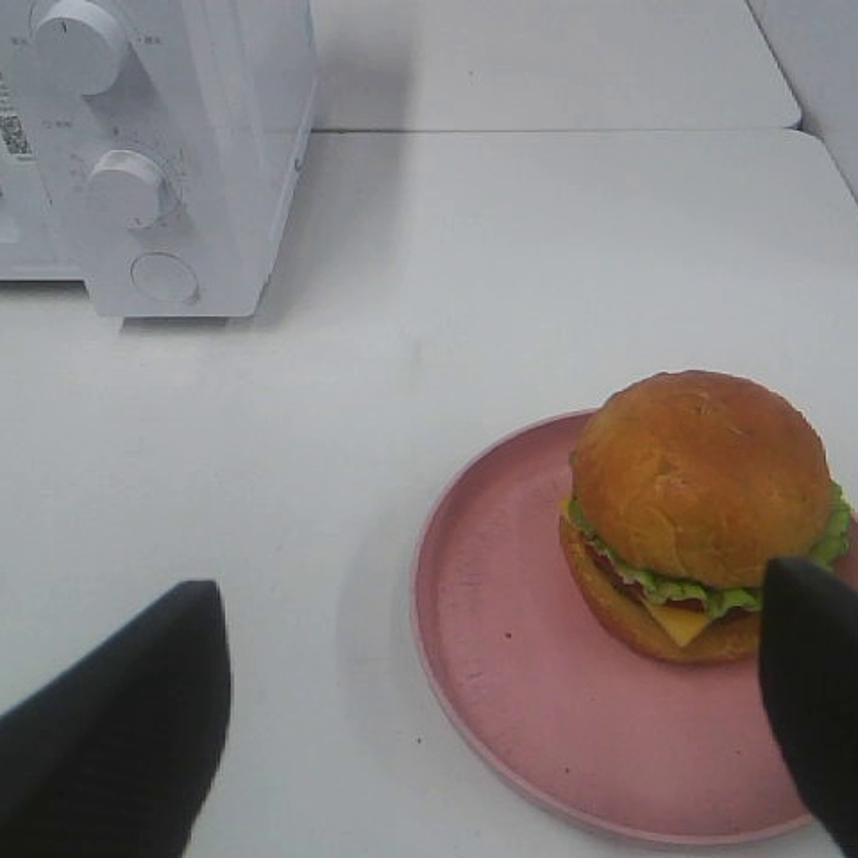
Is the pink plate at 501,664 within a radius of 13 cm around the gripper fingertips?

no

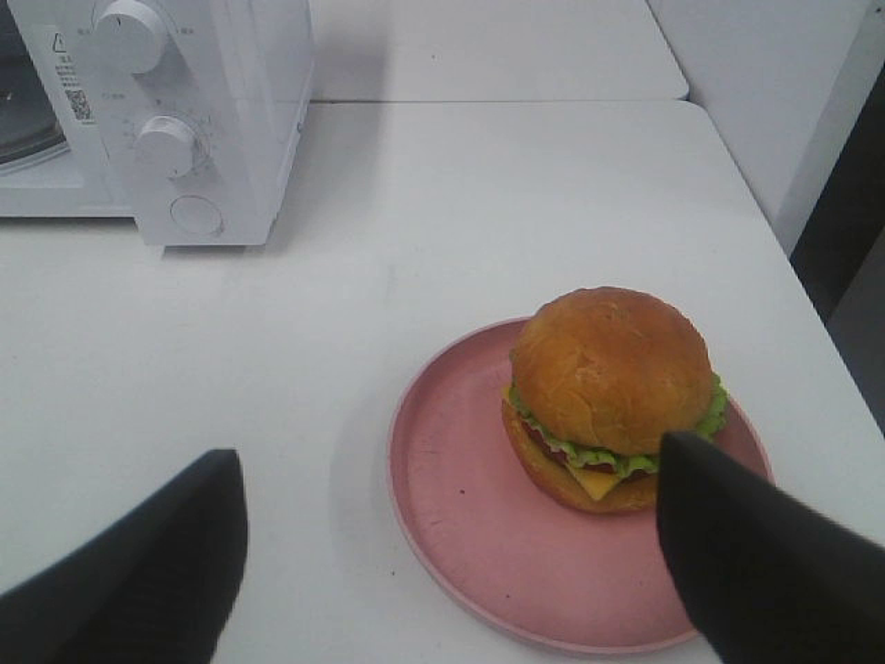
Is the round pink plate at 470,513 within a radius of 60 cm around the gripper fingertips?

yes

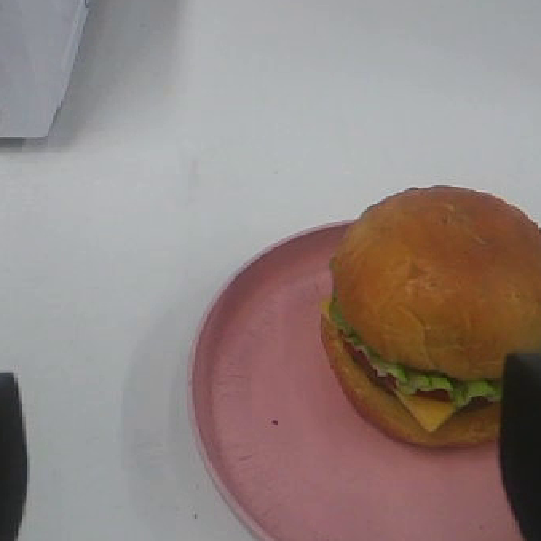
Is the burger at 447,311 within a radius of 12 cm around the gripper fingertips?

no

